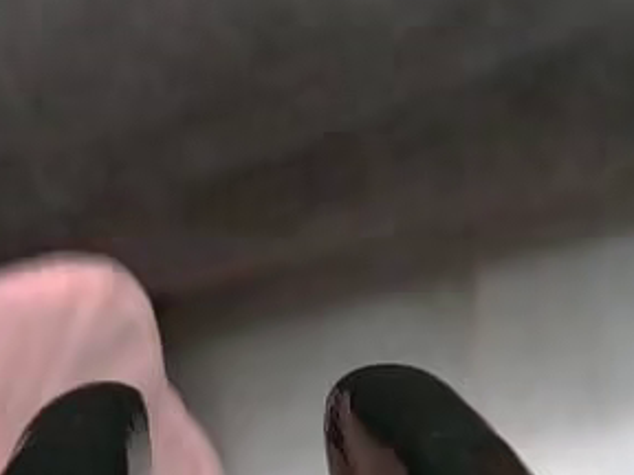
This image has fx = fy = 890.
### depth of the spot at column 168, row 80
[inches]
14.5 inches.

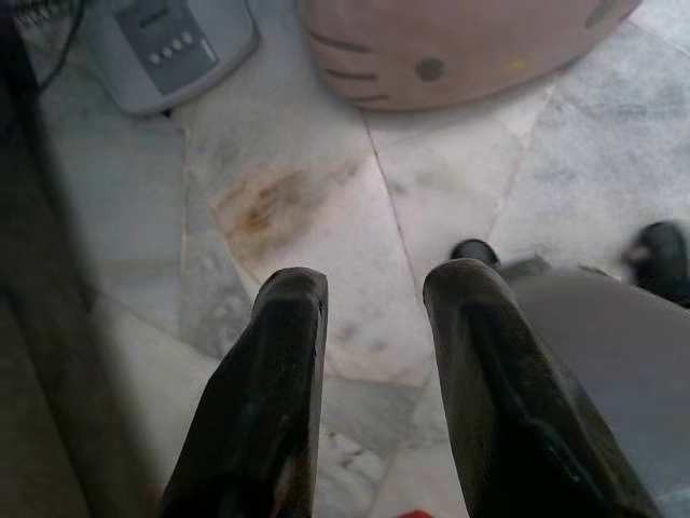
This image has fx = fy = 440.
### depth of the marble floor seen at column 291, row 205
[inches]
25.4 inches.

